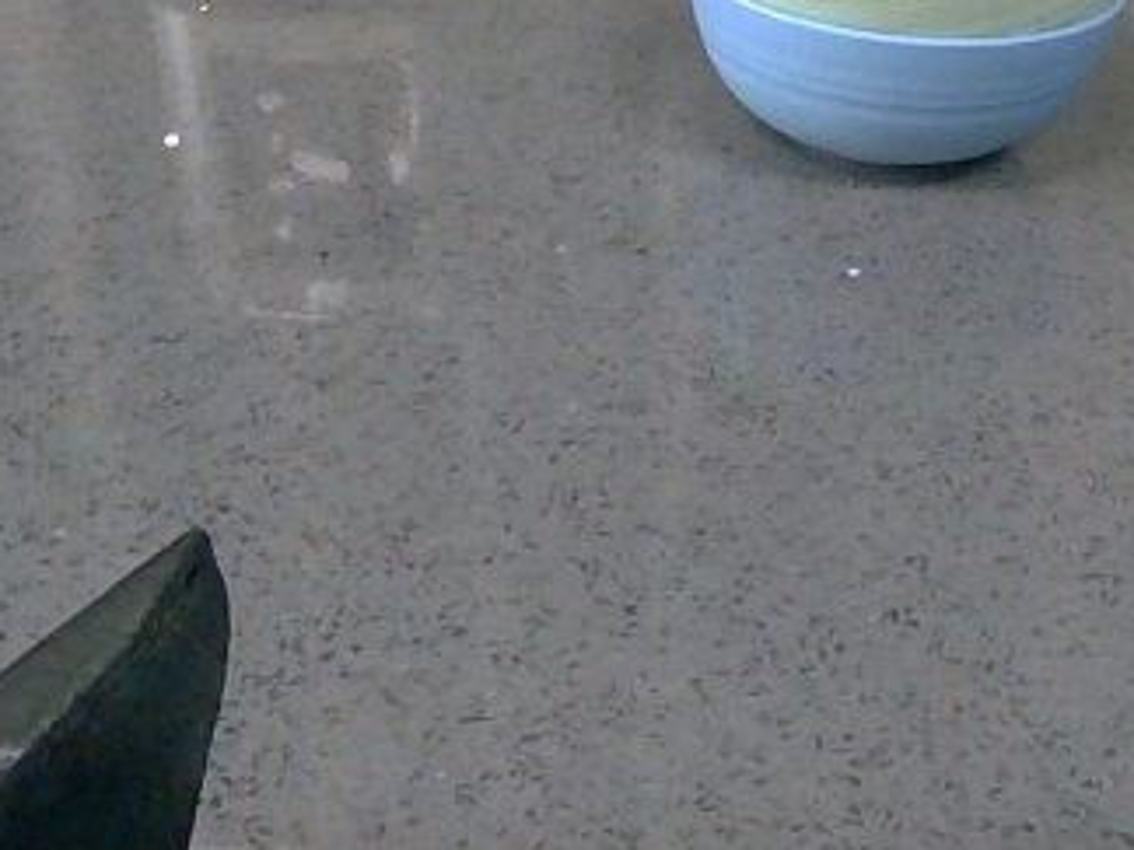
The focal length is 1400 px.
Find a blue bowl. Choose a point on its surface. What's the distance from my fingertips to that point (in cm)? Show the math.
Where the fingertips would meet: pixel (787, 588), depth ≈ 10.2 cm
Blue bowl: pixel (862, 96), depth ≈ 39.1 cm
Forward = object depth - fingertip depth = 39.1 - 10.2 = 28.9 cm
Right of the fingertips ≈ 4.6 cm
Down from the fingertips ≈ -7.7 cm
Total distance = √(forward² + right² + down²) = √(28.9² + 4.6² + (-7.7)²) = 30.3 cm
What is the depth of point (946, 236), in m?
0.395
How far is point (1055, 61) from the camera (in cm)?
38.2
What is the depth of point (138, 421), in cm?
31.2
